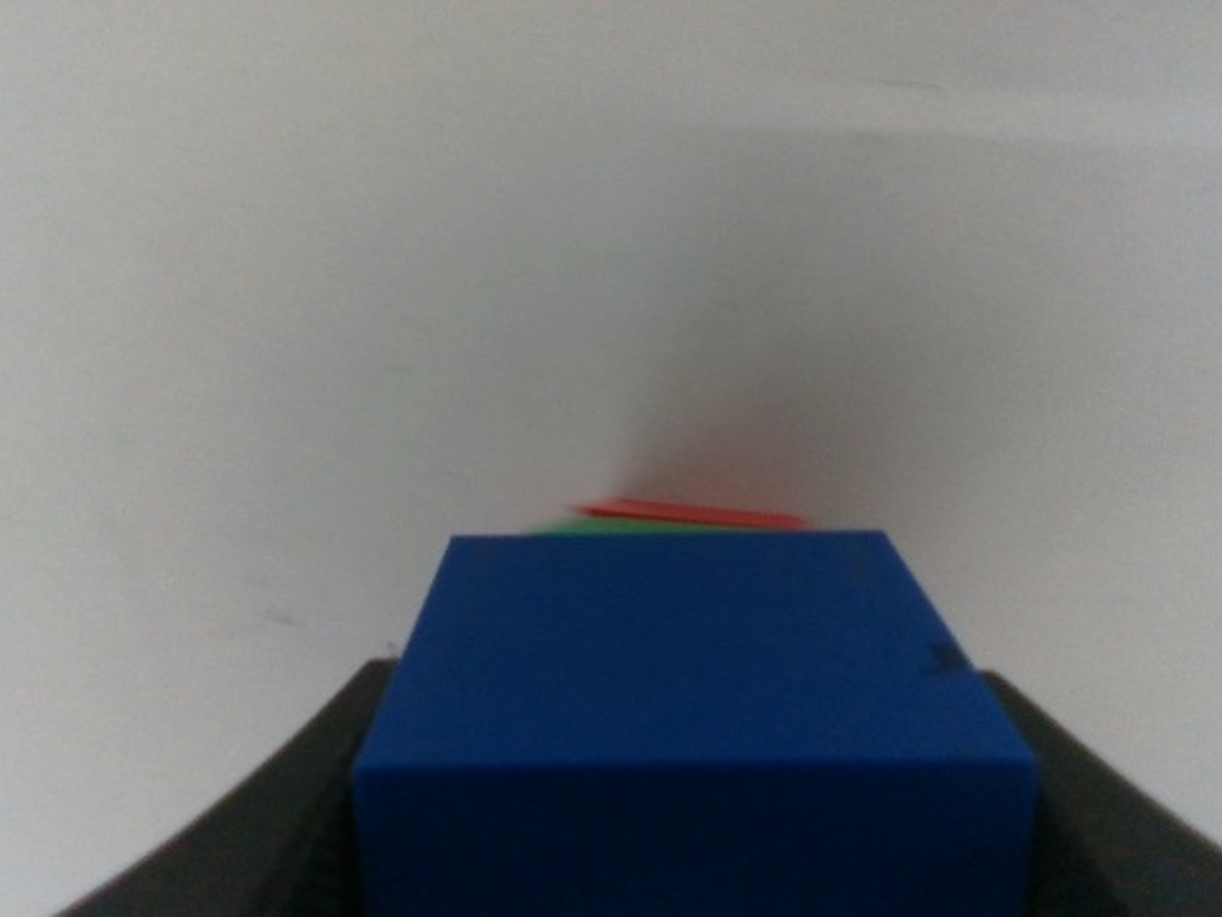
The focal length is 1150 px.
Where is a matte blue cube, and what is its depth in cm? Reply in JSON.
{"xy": [696, 734], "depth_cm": 11.6}
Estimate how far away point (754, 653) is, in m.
0.134
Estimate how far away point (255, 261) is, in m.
0.299
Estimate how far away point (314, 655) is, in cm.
29.7
